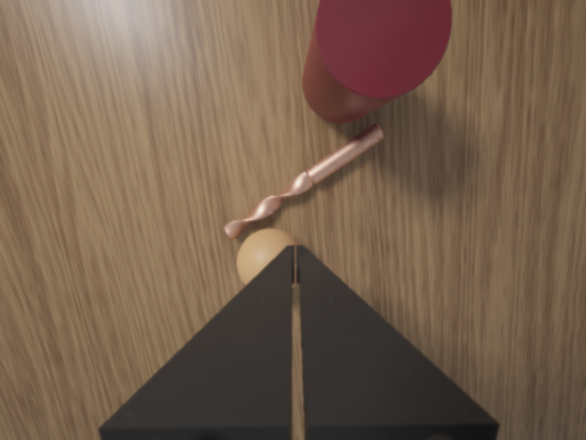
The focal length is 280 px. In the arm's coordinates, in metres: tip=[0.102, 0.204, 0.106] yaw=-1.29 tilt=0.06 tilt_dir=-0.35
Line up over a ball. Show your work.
Ball: at (262, 252)
Spot straight below the gripper: (291, 222)
Offset right in the picture ≈ -0.018 m
Offset up in the picture ≈ -0.008 m
Picture right, in the arm's axes = (cos(yaw), sin(yaw)) = (cos(-1.29), sin(-1.29)) = (0.277, -0.961)
Picture up, in the arm's axes = (-sin(yaw), cos(yaw)) = (0.961, 0.277)
Move = offset right · picture right + offset up · picture up = -0.018 · (0.277, -0.961) + (-0.008) · (0.961, 0.277) = (-0.013, 0.015) m
New position = tip + move = (0.102, 0.204) + (-0.013, 0.015) = (0.089, 0.219) m
Distance to move = √((-0.013)² + 0.015²) = 0.01985 m
Lined up to begin with (within 0.02 m)? 0.01985 < 0.02, so yes
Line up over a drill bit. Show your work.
Drill bit: at (309, 178)
Spot straight below the gripper: (291, 222)
Offset right in the picture ≈ 0.012 m
Offset up in the picture ≈ 0.031 m
Picture right, in the arm's axes = (cos(yaw), sin(yaw)) = (cos(-1.29), sin(-1.29)) = (0.277, -0.961)
Picture up, in the arm's axes = (-sin(yaw), cos(yaw)) = (0.961, 0.277)
Move = offset right · picture right + offset up · picture up = 0.012 · (0.277, -0.961) + 0.031 · (0.961, 0.277) = (0.033, -0.003) m
New position = tip + move = (0.102, 0.204) + (0.033, -0.003) = (0.135, 0.201) m
Distance to move = √(0.033² + (-0.003)²) = 0.033 m
Lined up to begin with (within 0.02 m)? 0.033 ≥ 0.02, so no
